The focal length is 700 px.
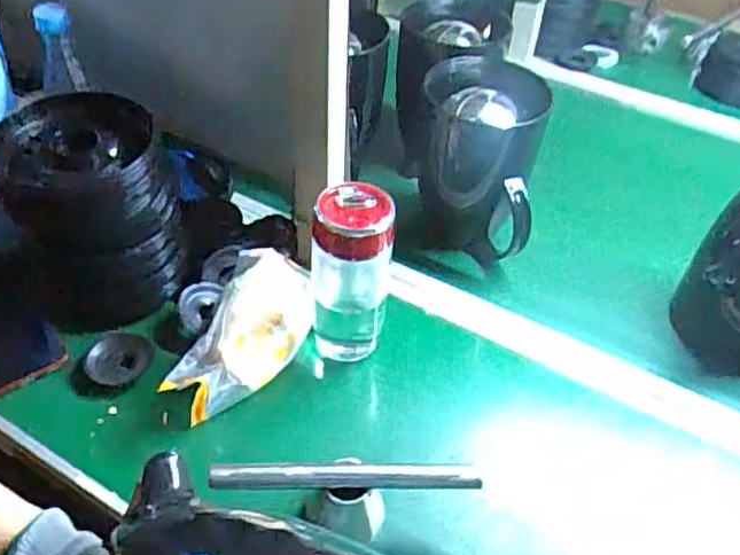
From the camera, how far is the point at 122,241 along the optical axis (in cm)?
64.2

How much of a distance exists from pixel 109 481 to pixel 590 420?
17.01 inches

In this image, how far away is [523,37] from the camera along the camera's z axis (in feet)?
3.70

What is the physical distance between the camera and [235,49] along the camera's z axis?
0.85 metres

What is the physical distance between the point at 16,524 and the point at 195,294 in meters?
0.37

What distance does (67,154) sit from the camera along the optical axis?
0.62m

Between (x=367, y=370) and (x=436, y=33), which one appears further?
(x=436, y=33)

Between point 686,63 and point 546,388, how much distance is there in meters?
0.83

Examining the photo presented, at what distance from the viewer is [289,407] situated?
660mm

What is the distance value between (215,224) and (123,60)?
11.17 inches

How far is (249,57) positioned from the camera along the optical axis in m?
0.84

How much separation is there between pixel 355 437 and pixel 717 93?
868 mm

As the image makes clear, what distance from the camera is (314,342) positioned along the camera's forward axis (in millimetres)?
686

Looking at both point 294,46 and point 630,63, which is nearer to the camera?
point 294,46

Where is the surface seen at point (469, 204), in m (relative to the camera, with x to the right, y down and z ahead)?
(0.113, -0.082, 0.795)

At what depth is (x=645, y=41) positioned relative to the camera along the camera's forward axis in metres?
1.16

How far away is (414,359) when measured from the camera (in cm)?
67.7

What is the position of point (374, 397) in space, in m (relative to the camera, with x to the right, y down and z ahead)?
(0.004, 0.113, 0.664)

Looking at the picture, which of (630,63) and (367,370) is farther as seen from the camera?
(630,63)

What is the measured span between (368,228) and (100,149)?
246 millimetres

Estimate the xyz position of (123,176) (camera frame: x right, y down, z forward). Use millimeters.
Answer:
(-205, -84, 578)

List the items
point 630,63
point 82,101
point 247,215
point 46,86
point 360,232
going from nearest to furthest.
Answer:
point 360,232 → point 82,101 → point 46,86 → point 247,215 → point 630,63

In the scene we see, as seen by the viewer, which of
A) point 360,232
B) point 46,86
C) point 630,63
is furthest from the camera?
point 630,63
